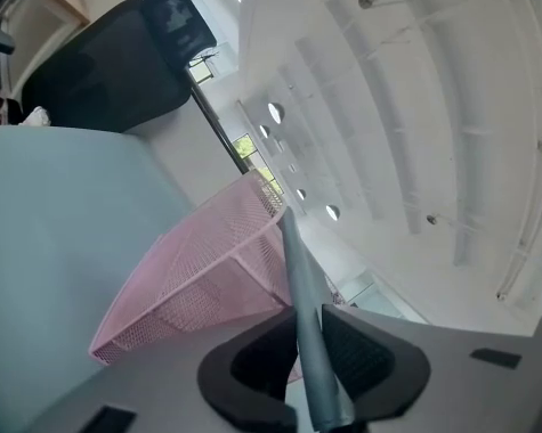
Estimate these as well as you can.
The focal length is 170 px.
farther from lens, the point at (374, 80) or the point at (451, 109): the point at (374, 80)
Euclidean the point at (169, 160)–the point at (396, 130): 3.45 m
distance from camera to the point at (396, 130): 2.41 m
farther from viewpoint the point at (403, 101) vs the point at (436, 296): the point at (436, 296)
